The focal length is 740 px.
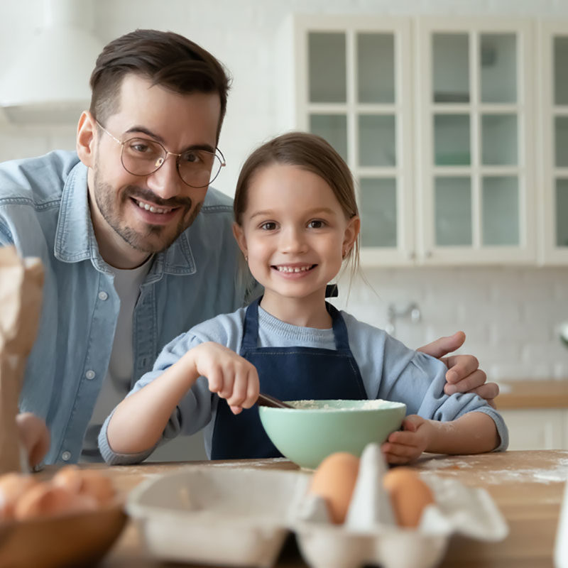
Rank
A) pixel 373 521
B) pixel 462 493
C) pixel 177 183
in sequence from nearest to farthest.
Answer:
pixel 373 521
pixel 462 493
pixel 177 183

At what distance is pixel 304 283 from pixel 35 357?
606 mm

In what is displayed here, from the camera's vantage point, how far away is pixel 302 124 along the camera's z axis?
3297mm

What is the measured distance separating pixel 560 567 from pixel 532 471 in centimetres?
46

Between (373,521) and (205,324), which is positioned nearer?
(373,521)

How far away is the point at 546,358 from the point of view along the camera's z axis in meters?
3.81

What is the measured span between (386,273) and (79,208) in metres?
2.22

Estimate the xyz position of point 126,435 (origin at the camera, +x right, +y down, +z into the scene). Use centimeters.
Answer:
(-25, 24, 116)

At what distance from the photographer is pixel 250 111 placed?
3.67m

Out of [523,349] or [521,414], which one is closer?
[521,414]

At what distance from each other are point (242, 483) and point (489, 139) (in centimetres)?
307

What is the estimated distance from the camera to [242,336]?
142 centimetres

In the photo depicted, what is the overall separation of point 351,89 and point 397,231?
0.68 m

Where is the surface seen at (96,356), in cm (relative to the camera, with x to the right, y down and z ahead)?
(-41, 16, 162)

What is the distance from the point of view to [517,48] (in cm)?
345

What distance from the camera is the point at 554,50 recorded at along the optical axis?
11.5ft

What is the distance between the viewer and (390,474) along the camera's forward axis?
0.63 m

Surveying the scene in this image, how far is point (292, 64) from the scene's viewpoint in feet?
10.8

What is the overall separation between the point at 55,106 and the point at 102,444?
200 cm

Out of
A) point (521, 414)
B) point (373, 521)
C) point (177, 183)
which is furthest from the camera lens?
point (521, 414)

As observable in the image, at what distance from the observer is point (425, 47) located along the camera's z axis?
336 cm

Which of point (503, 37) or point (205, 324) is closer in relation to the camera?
point (205, 324)

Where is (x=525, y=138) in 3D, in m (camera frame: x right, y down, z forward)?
(1.12, -0.68, 3.44)
